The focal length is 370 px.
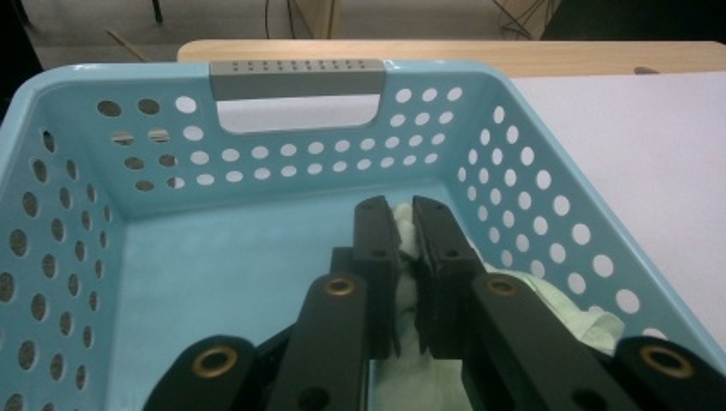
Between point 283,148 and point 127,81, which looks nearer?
point 127,81

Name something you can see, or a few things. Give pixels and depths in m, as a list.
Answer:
- basket [76,93]: 0.144 m

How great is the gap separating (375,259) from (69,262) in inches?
5.05

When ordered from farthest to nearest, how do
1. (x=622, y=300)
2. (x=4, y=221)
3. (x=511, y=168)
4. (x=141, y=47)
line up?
(x=141, y=47)
(x=511, y=168)
(x=622, y=300)
(x=4, y=221)

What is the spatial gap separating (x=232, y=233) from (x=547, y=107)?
299 millimetres

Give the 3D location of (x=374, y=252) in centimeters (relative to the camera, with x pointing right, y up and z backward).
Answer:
(0.2, -1.0, -8.3)

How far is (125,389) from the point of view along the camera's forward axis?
0.152 metres

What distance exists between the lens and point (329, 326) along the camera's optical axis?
2.41 inches

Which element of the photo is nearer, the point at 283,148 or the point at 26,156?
the point at 26,156

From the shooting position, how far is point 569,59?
0.458 m

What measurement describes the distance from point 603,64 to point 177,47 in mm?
1371

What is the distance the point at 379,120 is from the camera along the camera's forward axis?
199 millimetres

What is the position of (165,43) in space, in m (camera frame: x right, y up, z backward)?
(-0.722, 0.590, -1.342)

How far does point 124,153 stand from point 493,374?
0.178 m

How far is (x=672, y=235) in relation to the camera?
0.270 m

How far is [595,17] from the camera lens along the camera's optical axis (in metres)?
1.230

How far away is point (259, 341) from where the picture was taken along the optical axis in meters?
0.173

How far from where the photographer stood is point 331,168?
0.712 feet
